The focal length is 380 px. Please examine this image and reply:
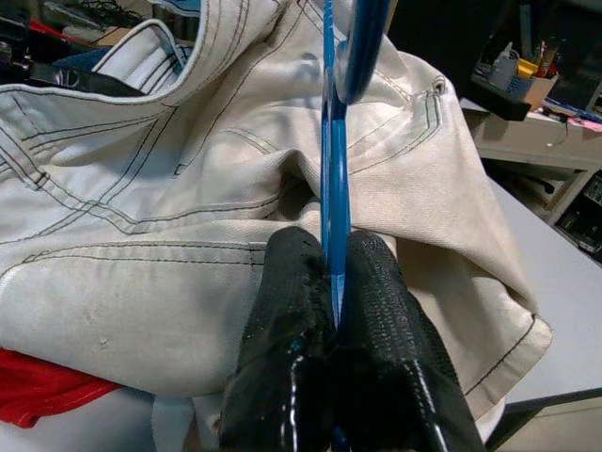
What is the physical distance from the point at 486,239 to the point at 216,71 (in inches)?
6.88

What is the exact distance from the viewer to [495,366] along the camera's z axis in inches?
7.15

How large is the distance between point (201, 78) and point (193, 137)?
5.2 cm

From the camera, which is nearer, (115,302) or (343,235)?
(343,235)

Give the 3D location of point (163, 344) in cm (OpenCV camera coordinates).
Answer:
(-5.4, 4.8, 15.1)

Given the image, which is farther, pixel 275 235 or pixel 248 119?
pixel 248 119

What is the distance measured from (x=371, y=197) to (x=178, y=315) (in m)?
0.094

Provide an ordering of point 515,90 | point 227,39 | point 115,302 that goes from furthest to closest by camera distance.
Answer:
point 515,90 > point 227,39 > point 115,302

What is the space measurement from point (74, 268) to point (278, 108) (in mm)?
153

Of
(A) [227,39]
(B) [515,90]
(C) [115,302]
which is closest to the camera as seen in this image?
(C) [115,302]

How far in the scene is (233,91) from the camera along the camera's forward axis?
9.82 inches

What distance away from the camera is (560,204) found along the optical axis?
49.54 inches

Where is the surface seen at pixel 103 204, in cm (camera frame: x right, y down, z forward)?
(-11.7, -1.1, 22.7)

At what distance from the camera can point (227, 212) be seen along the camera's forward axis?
0.157 meters

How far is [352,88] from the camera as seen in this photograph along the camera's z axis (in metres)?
0.071

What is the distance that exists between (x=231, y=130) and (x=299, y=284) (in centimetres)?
17.3

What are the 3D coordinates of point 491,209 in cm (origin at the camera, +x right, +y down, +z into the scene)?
(10.4, -0.7, 20.6)

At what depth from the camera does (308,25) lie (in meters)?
0.270

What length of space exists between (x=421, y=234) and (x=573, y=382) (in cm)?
22.9

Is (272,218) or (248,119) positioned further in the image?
(248,119)

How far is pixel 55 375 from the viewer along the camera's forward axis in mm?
181

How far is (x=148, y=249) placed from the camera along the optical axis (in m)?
0.156

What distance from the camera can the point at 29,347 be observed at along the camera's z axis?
0.513 ft
